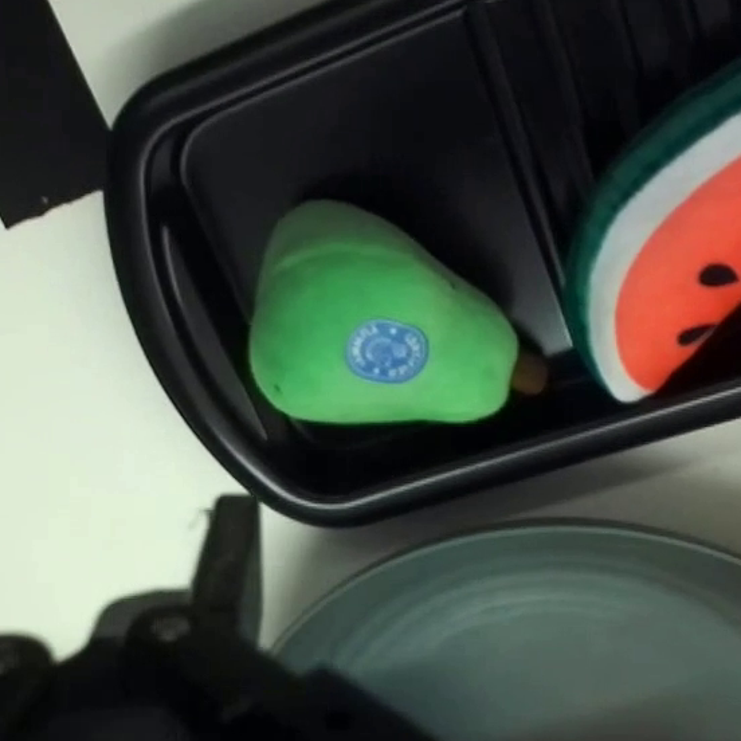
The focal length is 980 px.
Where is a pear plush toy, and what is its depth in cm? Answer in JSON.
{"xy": [384, 348], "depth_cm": 26.1}
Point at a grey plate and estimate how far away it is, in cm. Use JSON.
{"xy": [563, 639], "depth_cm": 36.3}
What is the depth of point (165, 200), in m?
0.309
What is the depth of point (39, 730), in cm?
10.3
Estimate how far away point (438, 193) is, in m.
0.310
